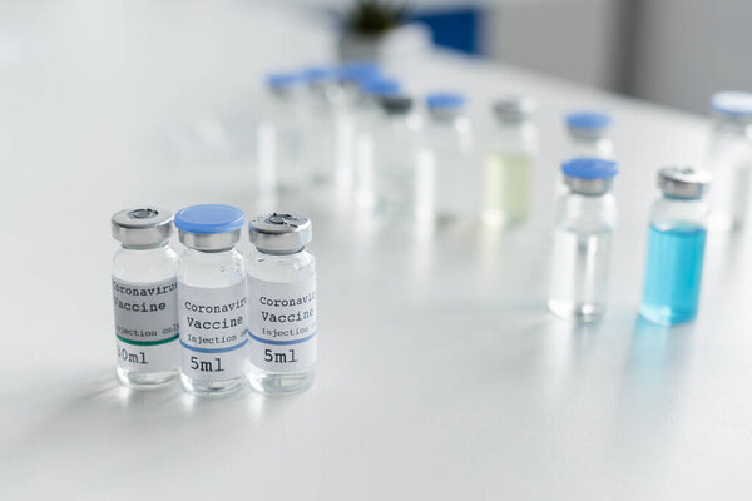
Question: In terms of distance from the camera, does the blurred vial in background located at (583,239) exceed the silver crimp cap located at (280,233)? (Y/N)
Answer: Y

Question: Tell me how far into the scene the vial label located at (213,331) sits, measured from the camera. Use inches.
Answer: Its depth is about 18.1 in.

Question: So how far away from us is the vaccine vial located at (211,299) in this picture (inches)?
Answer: About 18.0 in from the camera.

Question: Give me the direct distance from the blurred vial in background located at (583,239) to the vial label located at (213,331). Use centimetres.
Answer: Around 15.4 cm, point to point.

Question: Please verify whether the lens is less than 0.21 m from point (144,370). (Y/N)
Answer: N

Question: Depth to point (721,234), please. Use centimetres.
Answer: I'd say 63.1 cm.

